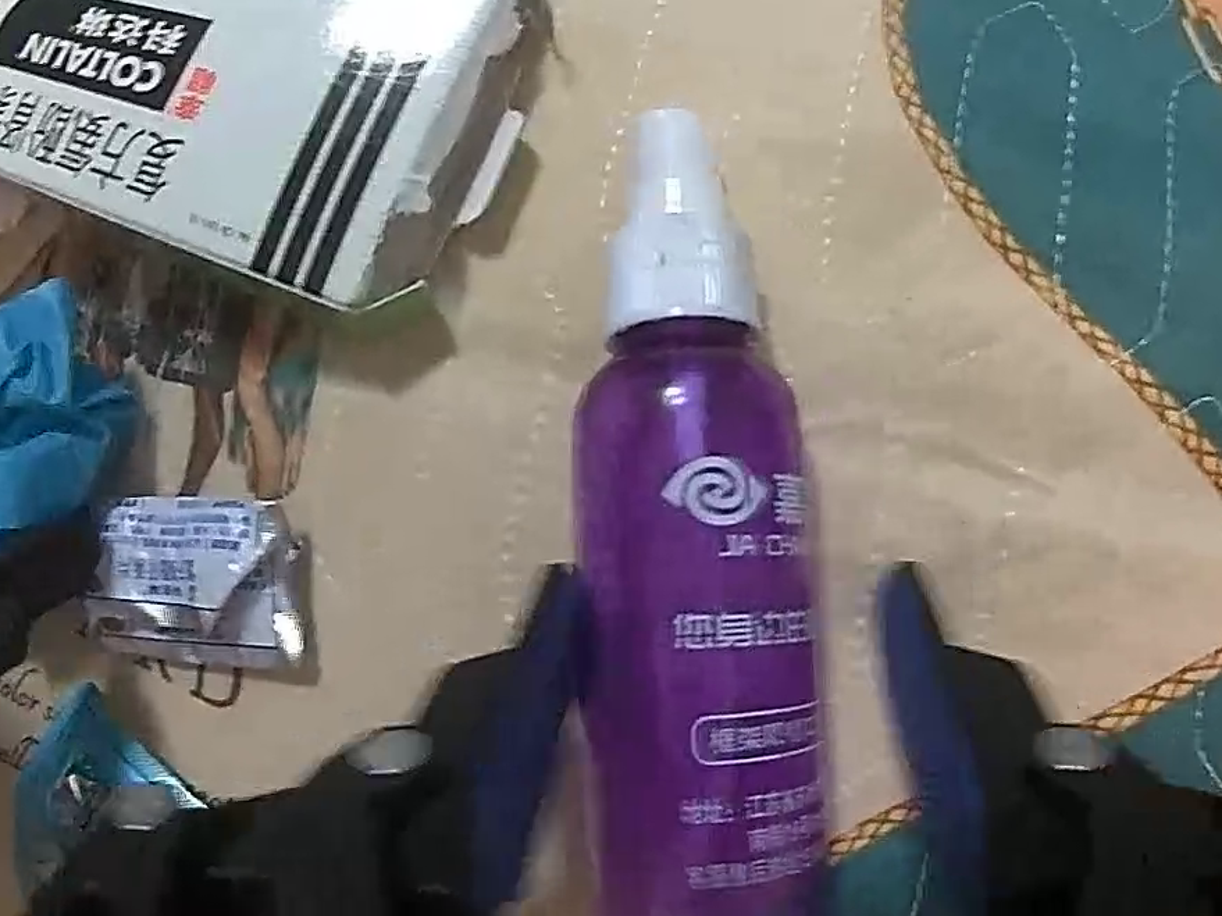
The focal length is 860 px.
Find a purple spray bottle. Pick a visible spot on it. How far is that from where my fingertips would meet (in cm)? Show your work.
Where the fingertips would meet: pixel (740, 621), depth ≈ 12.9 cm
Purple spray bottle: pixel (697, 588), depth ≈ 10.1 cm
Ahead = object depth - fingertip depth = 10.1 - 12.9 = -2.8 cm
Right of the fingertips ≈ -0.5 cm
Down from the fingertips ≈ -1.2 cm
Straight-line distance = sqrt(ahead^2 + right^2 + down^2) = sqrt((-2.8)^2 + (-0.5)^2 + (-1.2)^2) = 3.1 cm
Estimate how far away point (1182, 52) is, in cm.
13.2
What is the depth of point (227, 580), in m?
0.126
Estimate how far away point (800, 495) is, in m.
0.112
